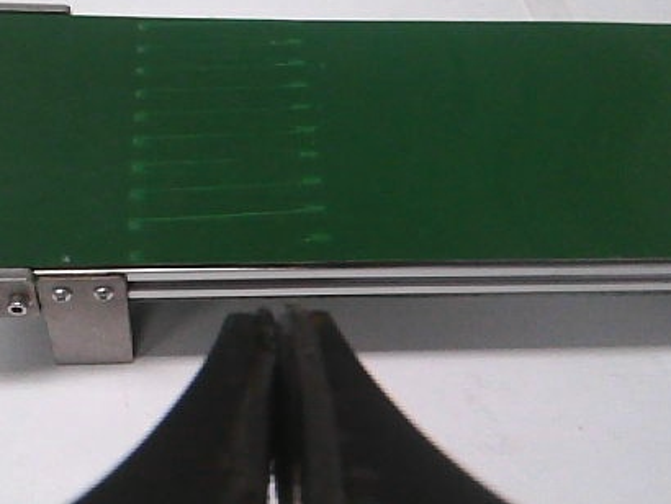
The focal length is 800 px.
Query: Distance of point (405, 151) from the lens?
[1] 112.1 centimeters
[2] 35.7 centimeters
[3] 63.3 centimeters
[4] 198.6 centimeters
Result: [2] 35.7 centimeters
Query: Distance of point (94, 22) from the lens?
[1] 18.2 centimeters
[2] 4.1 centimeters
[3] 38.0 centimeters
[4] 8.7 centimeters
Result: [3] 38.0 centimeters
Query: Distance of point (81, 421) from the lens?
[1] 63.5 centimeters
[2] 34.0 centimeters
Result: [2] 34.0 centimeters
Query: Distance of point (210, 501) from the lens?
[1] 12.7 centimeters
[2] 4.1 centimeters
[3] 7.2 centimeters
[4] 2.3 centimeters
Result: [3] 7.2 centimeters
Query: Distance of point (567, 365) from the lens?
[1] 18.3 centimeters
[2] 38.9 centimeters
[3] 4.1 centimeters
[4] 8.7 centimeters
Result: [2] 38.9 centimeters
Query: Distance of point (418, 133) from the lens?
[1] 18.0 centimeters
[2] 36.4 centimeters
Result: [2] 36.4 centimeters
